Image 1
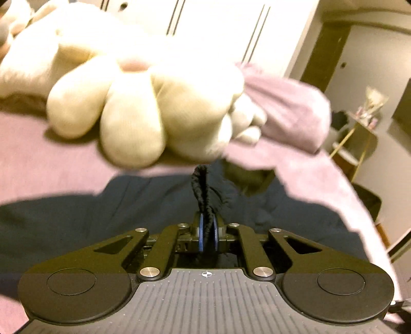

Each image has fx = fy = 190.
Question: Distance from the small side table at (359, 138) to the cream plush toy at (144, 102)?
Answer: The actual distance between the cream plush toy at (144, 102) and the small side table at (359, 138) is close to 2333mm.

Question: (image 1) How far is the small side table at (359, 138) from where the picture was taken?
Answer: The camera is separated from the small side table at (359, 138) by 1674mm.

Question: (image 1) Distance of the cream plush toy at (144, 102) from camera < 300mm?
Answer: No

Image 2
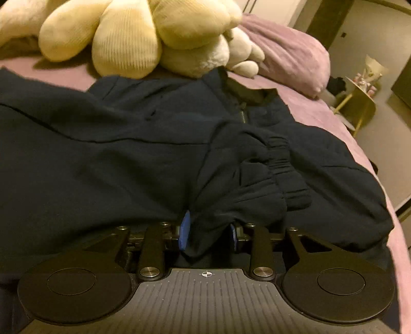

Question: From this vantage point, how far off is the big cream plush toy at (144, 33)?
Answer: From the lens, the big cream plush toy at (144, 33) is about 279mm away.

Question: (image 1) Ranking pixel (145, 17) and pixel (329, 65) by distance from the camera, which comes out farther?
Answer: Between pixel (145, 17) and pixel (329, 65), the greater distance from the camera belongs to pixel (329, 65).

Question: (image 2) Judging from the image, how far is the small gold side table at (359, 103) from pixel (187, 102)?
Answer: Measured point to point, the small gold side table at (359, 103) and pixel (187, 102) are 2235mm apart.

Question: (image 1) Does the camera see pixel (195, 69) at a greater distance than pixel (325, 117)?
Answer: No

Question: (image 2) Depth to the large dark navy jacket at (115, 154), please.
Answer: Measured from the camera, the large dark navy jacket at (115, 154) is 146mm away.

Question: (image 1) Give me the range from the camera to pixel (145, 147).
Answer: The distance from the camera to pixel (145, 147) comes out to 388mm.

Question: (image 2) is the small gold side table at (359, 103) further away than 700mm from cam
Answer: Yes

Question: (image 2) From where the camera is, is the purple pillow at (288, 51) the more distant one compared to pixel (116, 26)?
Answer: Yes

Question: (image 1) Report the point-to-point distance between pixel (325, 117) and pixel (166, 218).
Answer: The distance from pixel (325, 117) to pixel (166, 218) is 747mm.

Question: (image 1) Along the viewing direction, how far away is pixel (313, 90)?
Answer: The camera is separated from pixel (313, 90) by 683mm.

